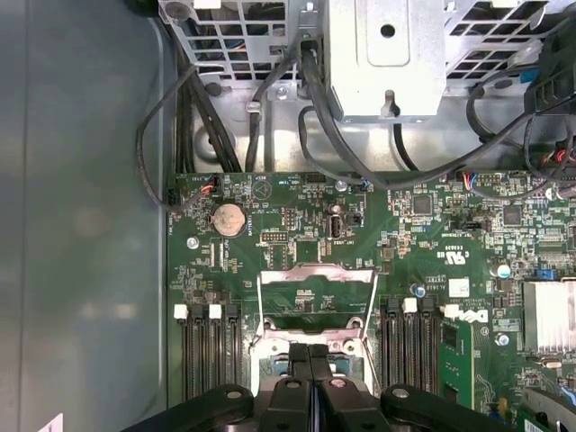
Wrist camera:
| estimated depth of the surface at column 304, row 359 | 14.0 cm |
| distance from camera to the surface at column 178, row 290 | 22.5 cm |
| straight-line distance the surface at column 178, row 290 to the surface at column 438, row 328 | 16.3 cm |
| distance camera to the surface at column 22, row 146 | 10.2 cm |
| distance camera to the surface at column 438, row 328 | 21.7 cm |
| far object the surface at column 287, row 222 vs the surface at column 85, row 329 | The surface at column 287, row 222 |
| camera range to the surface at column 258, row 110 | 24.0 cm |
